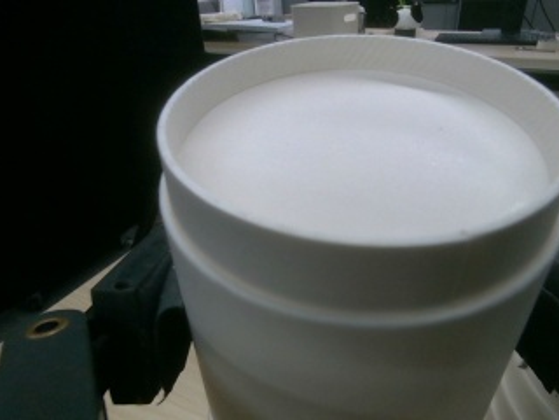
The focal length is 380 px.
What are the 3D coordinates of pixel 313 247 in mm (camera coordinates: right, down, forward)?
(4, 4, 42)

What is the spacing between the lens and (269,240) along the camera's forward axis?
4.3cm

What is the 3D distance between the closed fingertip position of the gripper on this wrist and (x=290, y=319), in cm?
6.6

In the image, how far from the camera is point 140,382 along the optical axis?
0.071 m

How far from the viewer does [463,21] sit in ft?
5.631

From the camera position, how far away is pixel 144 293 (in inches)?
2.67

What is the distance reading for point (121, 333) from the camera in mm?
68

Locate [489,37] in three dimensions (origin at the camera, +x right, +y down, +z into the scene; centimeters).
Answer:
(90.5, -74.1, 156.3)

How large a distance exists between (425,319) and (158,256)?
0.053m

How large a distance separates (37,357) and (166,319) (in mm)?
20

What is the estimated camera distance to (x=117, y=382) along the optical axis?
7.1 cm

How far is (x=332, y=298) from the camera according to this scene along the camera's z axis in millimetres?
45

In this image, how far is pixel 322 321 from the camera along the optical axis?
4.6 centimetres

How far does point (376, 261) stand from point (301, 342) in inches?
0.65

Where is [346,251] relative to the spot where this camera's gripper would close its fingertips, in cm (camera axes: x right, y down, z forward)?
(-1.0, -0.2, -7.1)

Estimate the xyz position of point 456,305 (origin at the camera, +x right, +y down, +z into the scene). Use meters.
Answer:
(0.023, 0.012, 0.047)

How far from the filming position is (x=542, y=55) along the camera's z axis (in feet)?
4.228
